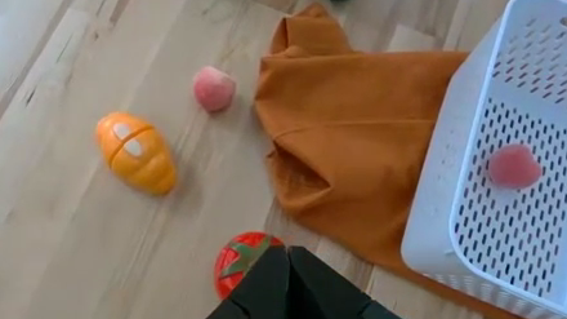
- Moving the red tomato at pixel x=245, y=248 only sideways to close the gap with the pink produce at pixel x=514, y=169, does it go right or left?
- right
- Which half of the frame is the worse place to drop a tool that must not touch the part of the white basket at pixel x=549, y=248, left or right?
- right
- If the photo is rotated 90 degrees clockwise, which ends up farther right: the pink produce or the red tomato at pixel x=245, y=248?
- the pink produce
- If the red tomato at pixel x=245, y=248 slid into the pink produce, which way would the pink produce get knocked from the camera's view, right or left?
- right
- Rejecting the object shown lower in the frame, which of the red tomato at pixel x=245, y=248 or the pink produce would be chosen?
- the pink produce
